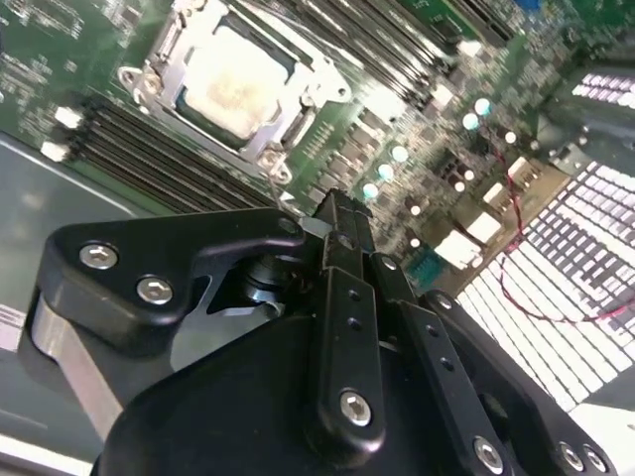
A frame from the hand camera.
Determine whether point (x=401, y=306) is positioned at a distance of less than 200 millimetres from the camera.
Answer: yes
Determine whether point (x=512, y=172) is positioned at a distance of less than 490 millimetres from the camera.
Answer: yes
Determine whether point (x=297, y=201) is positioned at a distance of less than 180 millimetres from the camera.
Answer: no
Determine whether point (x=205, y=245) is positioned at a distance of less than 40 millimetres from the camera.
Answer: no
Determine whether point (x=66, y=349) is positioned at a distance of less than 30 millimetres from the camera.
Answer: no
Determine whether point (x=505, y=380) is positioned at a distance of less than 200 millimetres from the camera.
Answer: yes
